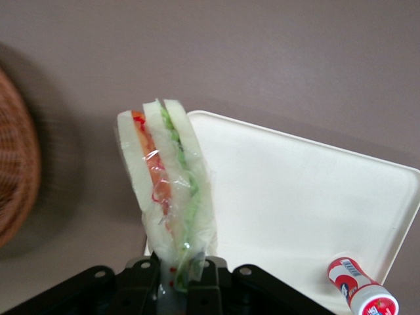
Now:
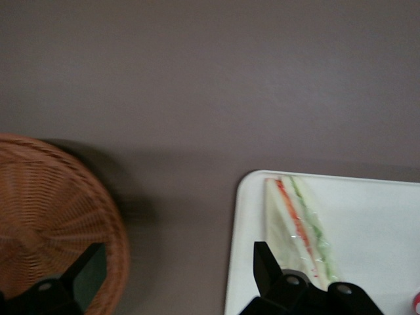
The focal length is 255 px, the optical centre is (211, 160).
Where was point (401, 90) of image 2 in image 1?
[355, 56]
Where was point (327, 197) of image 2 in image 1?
[266, 153]
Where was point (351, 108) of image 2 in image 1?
[304, 64]
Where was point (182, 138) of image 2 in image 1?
[122, 62]
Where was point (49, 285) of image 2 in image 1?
on the gripper
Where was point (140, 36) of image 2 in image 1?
out of view
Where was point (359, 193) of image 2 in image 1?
[297, 155]
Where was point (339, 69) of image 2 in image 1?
[299, 19]
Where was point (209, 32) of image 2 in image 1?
out of view
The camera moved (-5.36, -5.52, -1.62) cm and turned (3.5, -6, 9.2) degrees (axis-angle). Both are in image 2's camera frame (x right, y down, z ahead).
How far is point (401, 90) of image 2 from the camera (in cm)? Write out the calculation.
In image 1: (355, 56)
Lens distortion: small
Corrected for the turn = (355, 56) rotated by (-3.5, 6, -9.2) degrees = (369, 43)
Disparity in y = 43 - 90 = -47 px
Pixels from centre = 43 - 160 = -117 px
Depth = (focal length × move down - pixels from centre × move ahead) / disparity = (255 × (-5.52) - (-117) × (-1.62)) / (-47) = (-1407.6 - 189.54) / (-47) = -1597.14 / (-47) = 34.0 cm
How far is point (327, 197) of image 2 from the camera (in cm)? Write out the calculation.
In image 1: (266, 153)
Lens distortion: small
Corrected for the turn = (266, 153) rotated by (-3.5, 6, -9.2) degrees = (294, 157)
Disparity in y = 157 - 197 = -40 px
Pixels from centre = 157 - 160 = -3 px
Depth = (focal length × move down - pixels from centre × move ahead) / disparity = (255 × (-5.52) - (-3) × (-1.62)) / (-40) = (-1407.6 - 4.86) / (-40) = -1412.46 / (-40) = 35.3 cm
